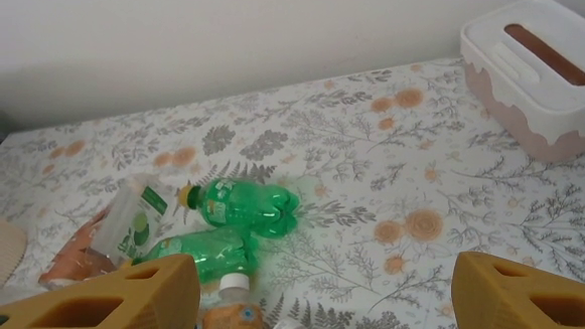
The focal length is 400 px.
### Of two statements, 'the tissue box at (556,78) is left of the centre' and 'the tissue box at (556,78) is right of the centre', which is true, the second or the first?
the second

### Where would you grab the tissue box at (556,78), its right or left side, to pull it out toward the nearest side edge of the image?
right

